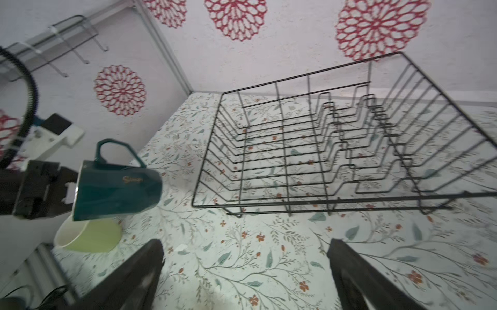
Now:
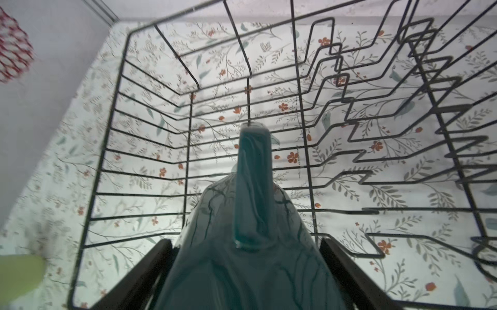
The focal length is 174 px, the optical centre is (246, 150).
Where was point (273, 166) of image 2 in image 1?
[297, 162]
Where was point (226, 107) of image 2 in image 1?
[267, 135]
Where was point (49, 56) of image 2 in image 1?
[151, 106]
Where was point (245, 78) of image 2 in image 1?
[279, 121]
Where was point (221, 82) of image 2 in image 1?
[264, 123]
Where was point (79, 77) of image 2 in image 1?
[161, 121]
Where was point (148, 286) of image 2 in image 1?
on the gripper
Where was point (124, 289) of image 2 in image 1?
on the gripper
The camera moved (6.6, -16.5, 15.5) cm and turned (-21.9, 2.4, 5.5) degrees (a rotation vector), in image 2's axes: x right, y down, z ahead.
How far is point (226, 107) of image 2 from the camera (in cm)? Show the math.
Match in image 1: (267, 135)
Lens distortion: small
Corrected for the turn = (267, 135) rotated by (21.9, -2.4, -5.5) degrees = (256, 60)
Parallax in y = 60 - 107 = -47 px
Pixels from centre = 60 - 150 = -90 px
Depth = (focal length * move down - pixels from centre * move ahead) / parallax = (174 * (-16.5) - (-90) * 15.5) / (-47) = (-2871 - (-1395)) / (-47) = -1476 / (-47) = 31.4 cm
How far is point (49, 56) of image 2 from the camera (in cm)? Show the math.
Match in image 1: (151, 106)
Lens distortion: small, but non-square pixels can throw off triangulation
Estimated depth ~ 47.2 cm
